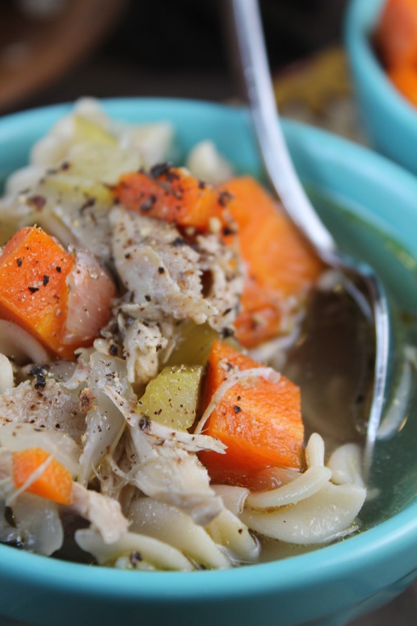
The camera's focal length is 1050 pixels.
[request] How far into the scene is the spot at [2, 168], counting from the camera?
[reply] Estimated at 28.6 centimetres.
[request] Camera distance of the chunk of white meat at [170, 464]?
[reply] The camera is 19.8 centimetres from the chunk of white meat at [170, 464].
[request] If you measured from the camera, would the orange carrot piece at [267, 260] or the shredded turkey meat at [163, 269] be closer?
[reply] The shredded turkey meat.
